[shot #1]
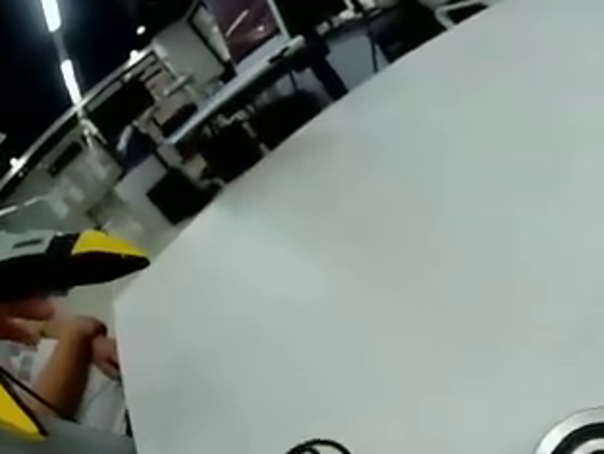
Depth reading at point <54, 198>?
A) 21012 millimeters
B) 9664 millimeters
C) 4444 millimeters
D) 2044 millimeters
C) 4444 millimeters
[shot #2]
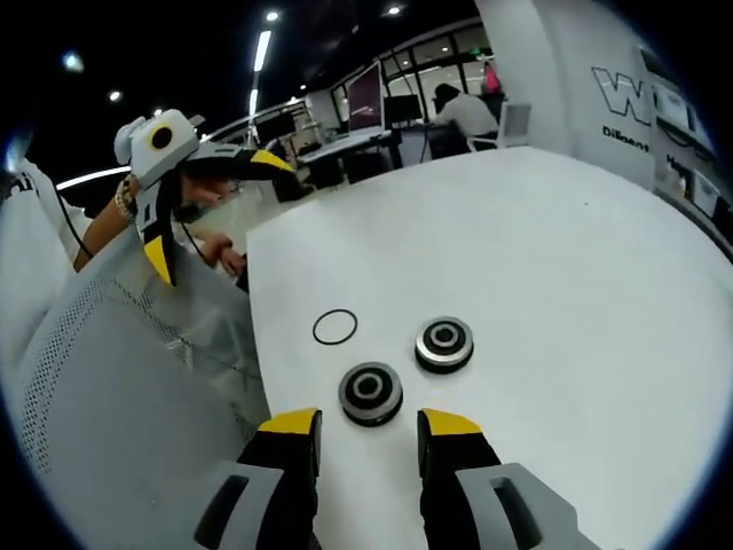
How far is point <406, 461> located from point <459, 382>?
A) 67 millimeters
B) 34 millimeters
A) 67 millimeters
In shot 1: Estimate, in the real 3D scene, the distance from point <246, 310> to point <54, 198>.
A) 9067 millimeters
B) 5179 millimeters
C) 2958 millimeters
B) 5179 millimeters
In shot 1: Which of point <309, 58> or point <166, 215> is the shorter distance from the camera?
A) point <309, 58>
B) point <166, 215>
A) point <309, 58>
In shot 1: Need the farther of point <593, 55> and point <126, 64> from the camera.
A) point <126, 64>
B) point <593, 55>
A) point <126, 64>
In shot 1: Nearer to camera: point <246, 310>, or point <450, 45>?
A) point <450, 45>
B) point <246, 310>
B) point <246, 310>
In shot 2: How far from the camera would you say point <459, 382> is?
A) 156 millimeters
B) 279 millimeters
A) 156 millimeters
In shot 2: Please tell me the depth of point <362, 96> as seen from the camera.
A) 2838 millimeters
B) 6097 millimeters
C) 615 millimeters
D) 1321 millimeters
C) 615 millimeters
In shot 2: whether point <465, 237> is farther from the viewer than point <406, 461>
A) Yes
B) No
A) Yes
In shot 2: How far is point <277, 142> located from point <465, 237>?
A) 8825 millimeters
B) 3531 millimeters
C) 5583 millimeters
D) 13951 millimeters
B) 3531 millimeters
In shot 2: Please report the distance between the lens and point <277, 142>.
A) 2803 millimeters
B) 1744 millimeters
A) 2803 millimeters
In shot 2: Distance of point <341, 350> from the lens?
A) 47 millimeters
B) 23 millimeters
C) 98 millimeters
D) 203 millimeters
D) 203 millimeters
